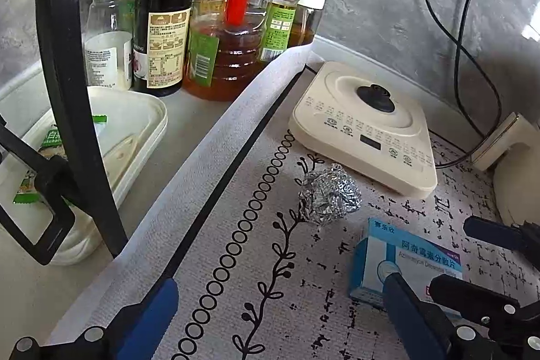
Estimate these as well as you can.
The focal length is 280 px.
[request] In 'from the camera, the green packet seen at (54, 137) is on the ___ of the crumpled foil ball', which option is correct, left or right?
[reply] left
[request] With the camera held level facing south, which way from centre lies the black rack seen at (67, 93), west or east?
[reply] east
[request] Which way in the image should the crumpled foil ball be dragged so it ends up nearer the green packet seen at (54, 137), right or left?
[reply] left
